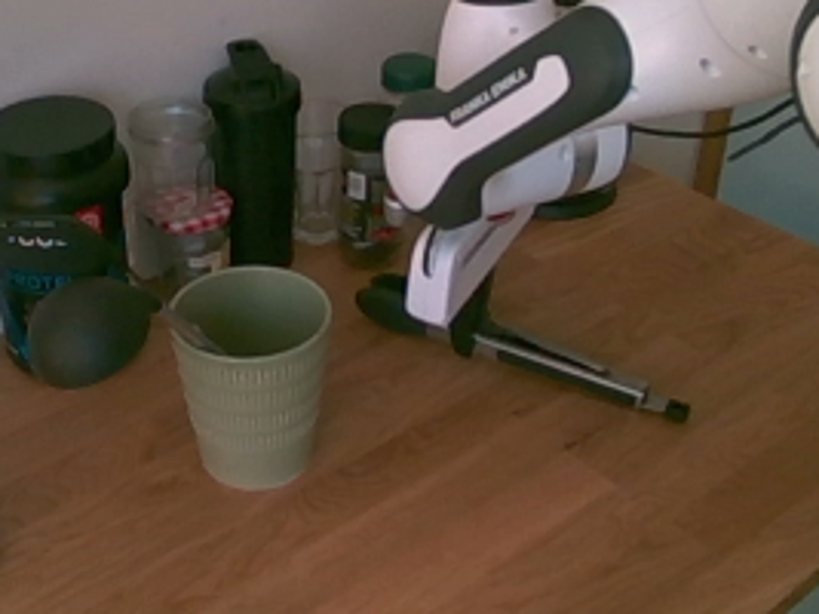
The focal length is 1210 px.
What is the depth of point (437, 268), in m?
0.94
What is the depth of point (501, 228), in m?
1.02
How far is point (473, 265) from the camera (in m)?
0.99
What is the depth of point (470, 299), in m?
1.03
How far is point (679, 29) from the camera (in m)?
0.64
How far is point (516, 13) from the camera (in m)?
0.88
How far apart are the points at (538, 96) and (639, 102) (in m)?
0.06
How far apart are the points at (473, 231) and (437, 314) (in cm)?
7.2
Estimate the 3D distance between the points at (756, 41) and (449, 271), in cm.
37.8
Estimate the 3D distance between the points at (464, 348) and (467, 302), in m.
0.06
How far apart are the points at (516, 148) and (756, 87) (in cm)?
14.7
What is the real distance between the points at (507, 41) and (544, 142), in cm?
17.2
